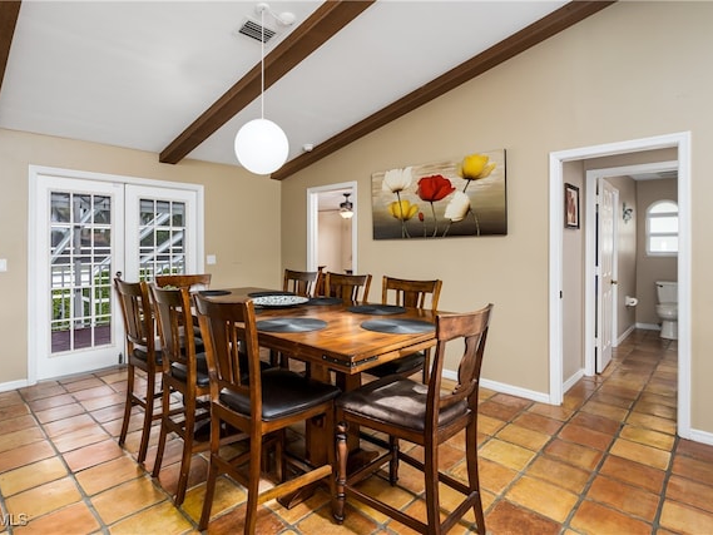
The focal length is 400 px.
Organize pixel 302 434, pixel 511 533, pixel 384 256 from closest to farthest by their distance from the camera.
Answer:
pixel 511 533
pixel 302 434
pixel 384 256

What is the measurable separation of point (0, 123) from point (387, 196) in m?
3.48

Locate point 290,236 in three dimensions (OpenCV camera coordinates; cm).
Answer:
(-91, -43, 547)

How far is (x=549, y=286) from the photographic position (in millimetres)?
3277

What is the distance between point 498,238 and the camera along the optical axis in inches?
140

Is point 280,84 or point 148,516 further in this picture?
point 280,84

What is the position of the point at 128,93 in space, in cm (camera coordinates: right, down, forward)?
(-187, -143, 325)

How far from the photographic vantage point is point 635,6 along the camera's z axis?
112 inches

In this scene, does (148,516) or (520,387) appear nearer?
(148,516)

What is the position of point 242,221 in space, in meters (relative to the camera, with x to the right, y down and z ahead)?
(-1.46, -0.59, 5.13)

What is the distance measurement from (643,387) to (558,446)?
1661 millimetres

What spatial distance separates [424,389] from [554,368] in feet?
6.23

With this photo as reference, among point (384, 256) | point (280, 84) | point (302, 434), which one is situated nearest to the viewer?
point (302, 434)

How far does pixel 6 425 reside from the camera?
2.77 metres

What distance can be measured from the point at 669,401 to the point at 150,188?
5.22 m

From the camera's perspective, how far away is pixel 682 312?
9.02ft

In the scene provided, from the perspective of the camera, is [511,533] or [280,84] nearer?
[511,533]

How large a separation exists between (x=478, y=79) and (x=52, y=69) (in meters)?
3.34

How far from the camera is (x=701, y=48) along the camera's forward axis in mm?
2646

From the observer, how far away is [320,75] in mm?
3413

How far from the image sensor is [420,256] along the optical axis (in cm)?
407

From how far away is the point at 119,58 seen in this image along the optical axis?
2.82 m

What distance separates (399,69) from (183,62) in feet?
5.63
